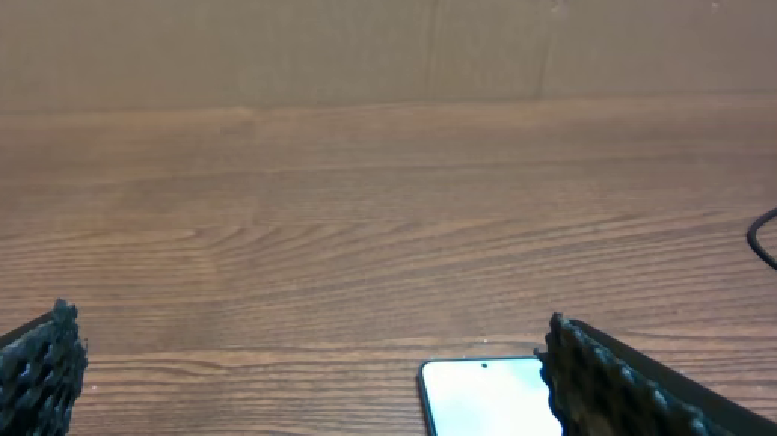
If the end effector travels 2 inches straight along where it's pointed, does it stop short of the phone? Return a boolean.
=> True
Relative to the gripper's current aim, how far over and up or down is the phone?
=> For a straight-on approach to the phone, shift the end effector 3.6 inches right and 6.2 inches down.
